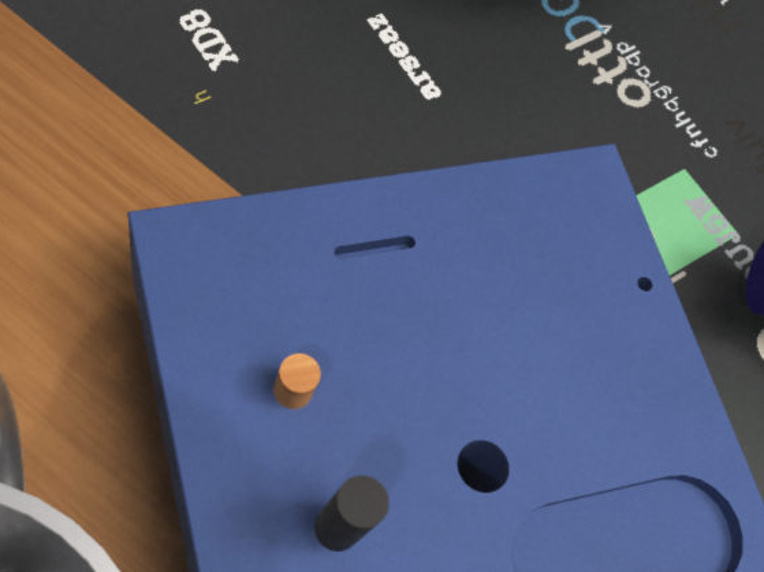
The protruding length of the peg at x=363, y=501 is 0.03 metres.
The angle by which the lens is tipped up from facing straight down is 28 degrees.
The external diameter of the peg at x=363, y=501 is 0.01 metres.
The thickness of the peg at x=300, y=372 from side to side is 0.01 metres.
